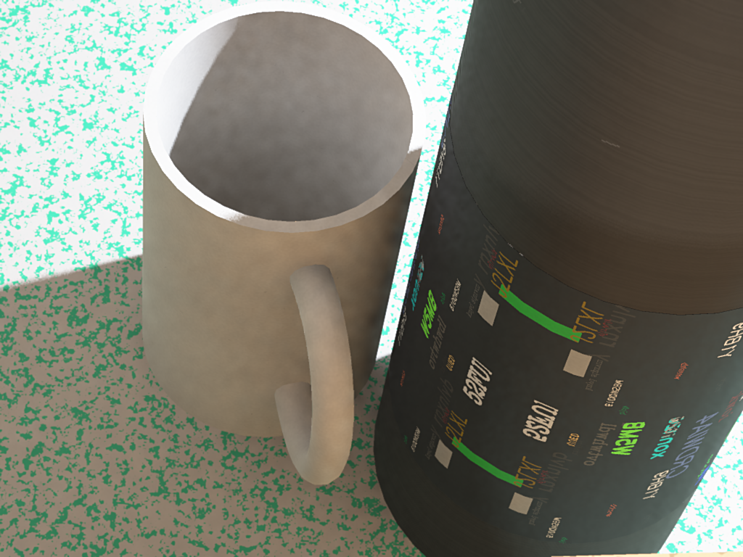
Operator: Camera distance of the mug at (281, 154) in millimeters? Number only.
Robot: 535
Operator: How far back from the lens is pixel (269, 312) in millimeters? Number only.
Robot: 481
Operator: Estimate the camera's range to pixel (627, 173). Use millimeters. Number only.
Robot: 355
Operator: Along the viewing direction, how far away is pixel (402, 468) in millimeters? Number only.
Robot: 509
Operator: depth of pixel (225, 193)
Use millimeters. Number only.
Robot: 547
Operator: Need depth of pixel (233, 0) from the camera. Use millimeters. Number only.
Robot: 616
